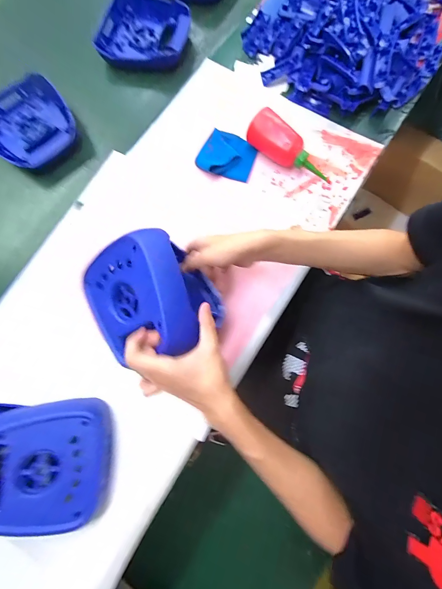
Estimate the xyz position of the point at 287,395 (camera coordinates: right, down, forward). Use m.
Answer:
(0.134, 0.196, 0.564)

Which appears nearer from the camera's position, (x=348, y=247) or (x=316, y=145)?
(x=348, y=247)

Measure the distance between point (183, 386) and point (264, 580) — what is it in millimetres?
1398

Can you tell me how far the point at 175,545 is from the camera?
3.974 ft

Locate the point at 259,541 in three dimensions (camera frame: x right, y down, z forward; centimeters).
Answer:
(18.0, 107.1, 128.8)

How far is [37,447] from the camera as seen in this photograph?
41.6cm

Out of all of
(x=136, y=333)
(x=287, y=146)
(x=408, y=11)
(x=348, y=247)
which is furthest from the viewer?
(x=408, y=11)

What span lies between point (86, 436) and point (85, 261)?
0.302 meters

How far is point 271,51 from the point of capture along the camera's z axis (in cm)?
55.8

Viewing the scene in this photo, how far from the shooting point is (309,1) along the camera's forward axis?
0.559 m

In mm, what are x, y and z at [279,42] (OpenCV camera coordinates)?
(123, -516, 552)

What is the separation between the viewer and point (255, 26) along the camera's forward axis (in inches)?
22.43

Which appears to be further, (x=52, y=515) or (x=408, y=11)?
(x=408, y=11)

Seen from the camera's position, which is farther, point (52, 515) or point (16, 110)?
point (16, 110)

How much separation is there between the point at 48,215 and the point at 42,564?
55.1 centimetres

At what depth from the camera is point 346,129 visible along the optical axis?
523mm

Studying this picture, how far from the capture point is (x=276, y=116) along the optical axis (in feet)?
1.567

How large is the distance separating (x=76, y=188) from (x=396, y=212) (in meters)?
1.240

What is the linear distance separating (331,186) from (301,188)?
53 mm

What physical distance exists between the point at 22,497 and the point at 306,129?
73.1cm

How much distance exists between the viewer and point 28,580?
443mm

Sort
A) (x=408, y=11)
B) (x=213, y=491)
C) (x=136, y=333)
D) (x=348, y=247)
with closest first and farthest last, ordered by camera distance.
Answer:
(x=136, y=333) < (x=348, y=247) < (x=408, y=11) < (x=213, y=491)

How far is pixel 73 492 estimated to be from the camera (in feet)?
1.351
